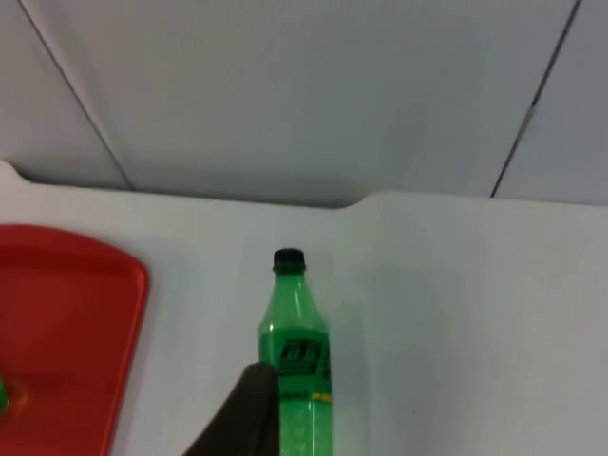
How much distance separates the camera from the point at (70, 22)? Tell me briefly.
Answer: About 44.1 cm from the camera.
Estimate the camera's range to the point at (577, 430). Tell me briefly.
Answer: Looks like 48.9 cm.
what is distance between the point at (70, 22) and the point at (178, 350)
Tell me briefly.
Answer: About 29.3 cm.
